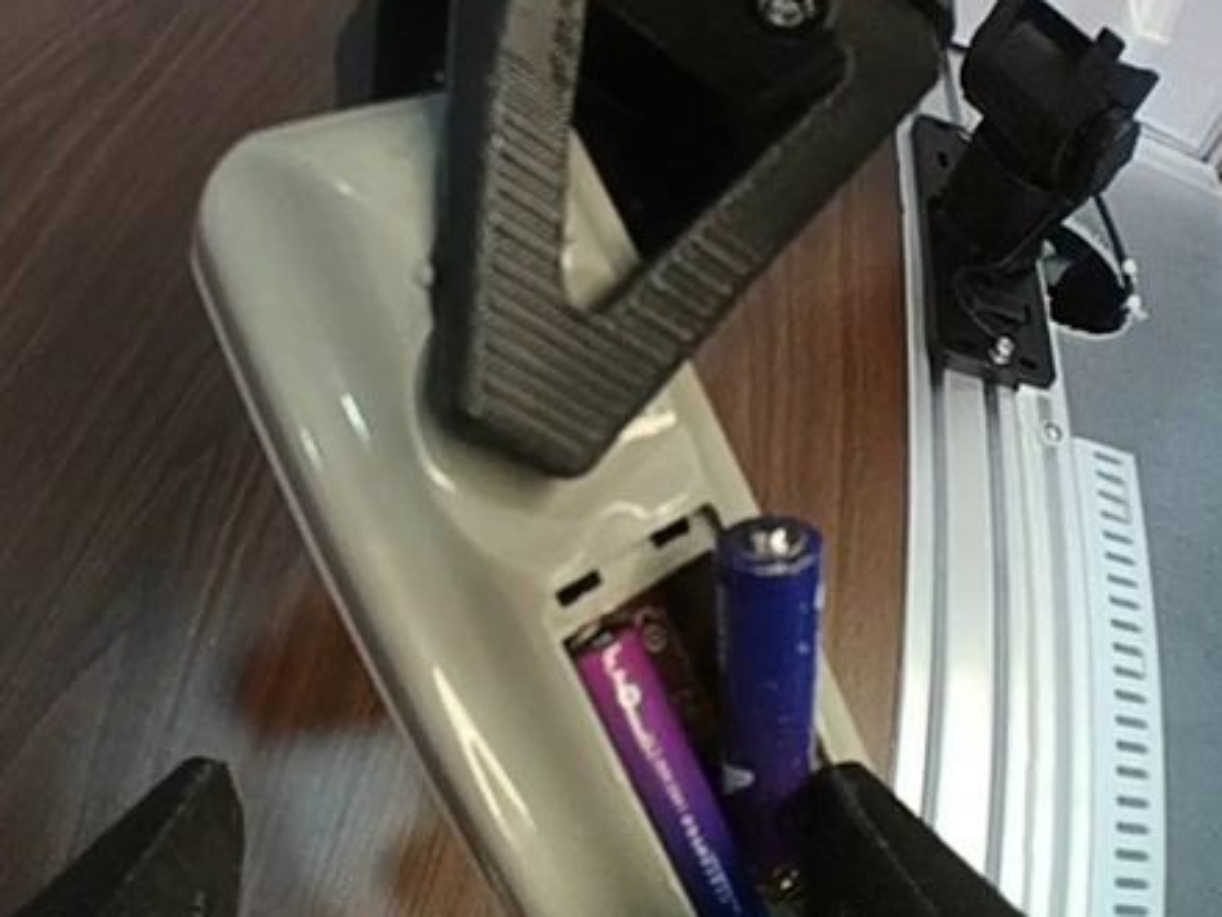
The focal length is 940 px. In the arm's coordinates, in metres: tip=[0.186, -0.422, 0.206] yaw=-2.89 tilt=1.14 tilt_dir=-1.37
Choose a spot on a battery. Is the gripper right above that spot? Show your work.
Battery: at (629, 693)
Going straight down, the gripper lands at: (522, 816)
Offset right in the picture ≈ 0.009 m
Offset up in the picture ≈ 0.009 m
Picture right, in the arm's axes = (cos(yaw), sin(yaw)) = (cos(-2.89), sin(-2.89)) = (-0.969, -0.249)
Picture up, in the arm's axes = (-sin(yaw), cos(yaw)) = (0.249, -0.969)
Move = offset right × picture right + offset up × picture up = 0.009 × (-0.969, -0.249) + 0.009 × (0.249, -0.969) = (-0.006, -0.011) m
Goal = tip + move = (0.186, -0.422) + (-0.006, -0.011) = (0.180, -0.433) m
Length of the move = √((-0.006)² + (-0.011)²) = 0.013 m
Lined up (within 0.02 m)? 0.013 < 0.02, so yes
